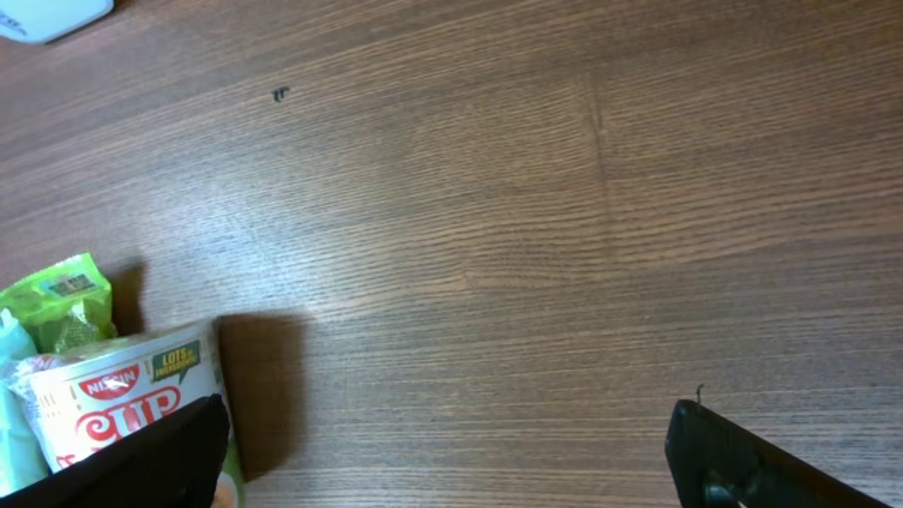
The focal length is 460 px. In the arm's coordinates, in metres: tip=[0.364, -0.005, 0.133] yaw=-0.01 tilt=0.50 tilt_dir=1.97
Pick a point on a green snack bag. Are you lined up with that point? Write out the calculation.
Green snack bag: pixel (58, 301)
Where the gripper would land: (508, 328)
Error right in the image ≈ -0.276 m
Error up in the image ≈ 0.009 m
Image right, in the arm's axes = (cos(yaw), sin(yaw)) = (cos(-0.01), sin(-0.01)) = (1.000, -0.010)
Image up, in the arm's axes = (-sin(yaw), cos(yaw)) = (0.010, 1.000)
Move = error right × image right + error up × image up = -0.276 × (1.000, -0.010) + 0.009 × (0.010, 1.000) = (-0.276, 0.012) m
Target = tip + move = (0.364, -0.005) + (-0.276, 0.012) = (0.088, 0.007) m
Length of the move = √((-0.276)² + 0.012²) = 0.276 m
Lined up (within 0.02 m)? 0.276 ≥ 0.02, so no
